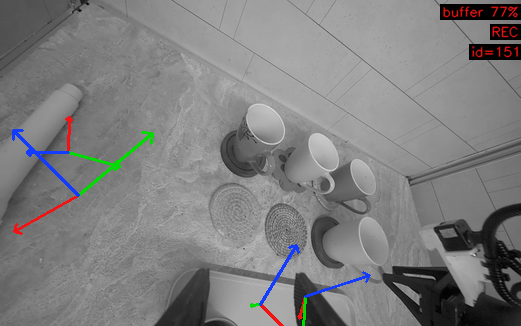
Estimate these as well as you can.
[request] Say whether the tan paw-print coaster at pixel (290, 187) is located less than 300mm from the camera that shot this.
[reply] no
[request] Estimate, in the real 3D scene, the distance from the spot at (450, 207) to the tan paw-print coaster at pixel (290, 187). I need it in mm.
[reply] Around 655mm.
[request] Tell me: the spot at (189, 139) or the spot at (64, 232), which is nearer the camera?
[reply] I'd say the spot at (64, 232).
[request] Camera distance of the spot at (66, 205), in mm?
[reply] I'd estimate 261mm.
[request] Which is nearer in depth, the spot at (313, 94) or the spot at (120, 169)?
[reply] It looks like the spot at (120, 169) is nearer.
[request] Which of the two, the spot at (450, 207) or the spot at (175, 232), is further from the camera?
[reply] The spot at (450, 207) is the more distant one.
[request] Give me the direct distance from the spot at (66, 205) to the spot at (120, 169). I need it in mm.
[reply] roughly 80mm
